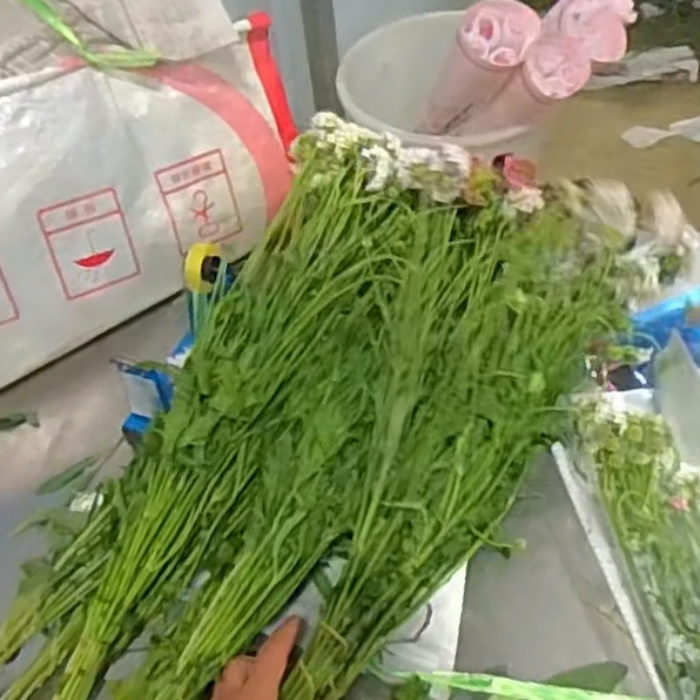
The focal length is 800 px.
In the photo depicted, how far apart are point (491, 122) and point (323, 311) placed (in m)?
1.184

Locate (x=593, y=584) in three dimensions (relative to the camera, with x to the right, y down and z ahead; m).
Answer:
(0.207, 0.199, 0.678)

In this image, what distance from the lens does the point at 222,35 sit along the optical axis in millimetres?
812

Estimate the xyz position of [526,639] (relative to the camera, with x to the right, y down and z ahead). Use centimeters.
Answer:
(14.5, 23.7, 65.3)

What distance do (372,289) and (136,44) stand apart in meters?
0.345

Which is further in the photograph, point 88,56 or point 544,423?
point 88,56

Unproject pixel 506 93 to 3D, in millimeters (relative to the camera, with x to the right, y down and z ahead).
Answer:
(329, -538, 1671)

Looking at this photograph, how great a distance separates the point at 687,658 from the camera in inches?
23.48

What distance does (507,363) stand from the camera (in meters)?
0.684

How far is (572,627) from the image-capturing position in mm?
655

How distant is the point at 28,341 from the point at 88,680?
16.67 inches

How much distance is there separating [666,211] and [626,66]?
6.997 feet

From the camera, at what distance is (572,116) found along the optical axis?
244.5 cm

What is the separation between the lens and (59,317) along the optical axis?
866 millimetres

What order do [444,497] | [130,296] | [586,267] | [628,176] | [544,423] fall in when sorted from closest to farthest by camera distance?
[444,497] → [544,423] → [586,267] → [130,296] → [628,176]

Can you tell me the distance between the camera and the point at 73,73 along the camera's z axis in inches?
31.41

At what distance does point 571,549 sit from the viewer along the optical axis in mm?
702

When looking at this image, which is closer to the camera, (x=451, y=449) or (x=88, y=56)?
(x=451, y=449)

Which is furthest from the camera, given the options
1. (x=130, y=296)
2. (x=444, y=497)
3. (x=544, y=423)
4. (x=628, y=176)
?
(x=628, y=176)

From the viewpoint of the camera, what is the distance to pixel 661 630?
607 millimetres

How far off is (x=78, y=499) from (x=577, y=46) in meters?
1.420

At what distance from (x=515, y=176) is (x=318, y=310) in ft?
0.833
